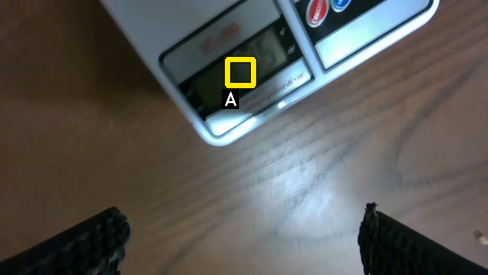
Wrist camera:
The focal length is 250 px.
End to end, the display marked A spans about 5.2 cm.
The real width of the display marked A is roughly 2.0 cm.
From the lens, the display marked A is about 13.4 cm away.
